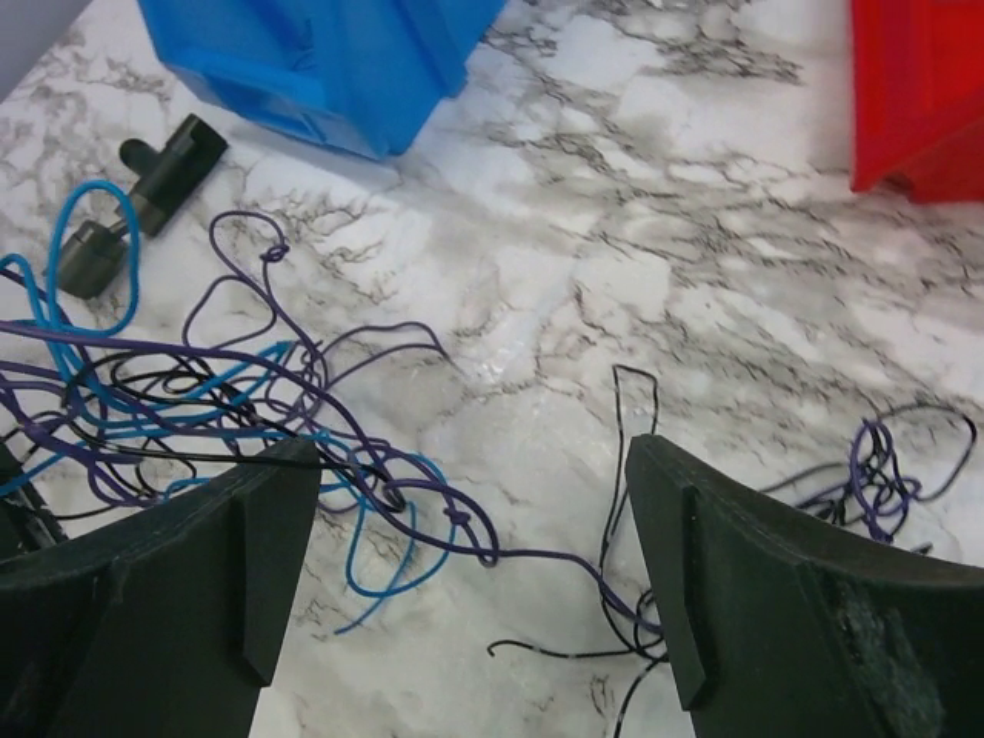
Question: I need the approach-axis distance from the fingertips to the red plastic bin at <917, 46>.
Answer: 5.2 inches

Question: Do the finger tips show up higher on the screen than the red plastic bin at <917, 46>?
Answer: no

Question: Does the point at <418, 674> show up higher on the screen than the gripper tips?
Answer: no

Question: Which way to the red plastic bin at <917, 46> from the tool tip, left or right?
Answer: right

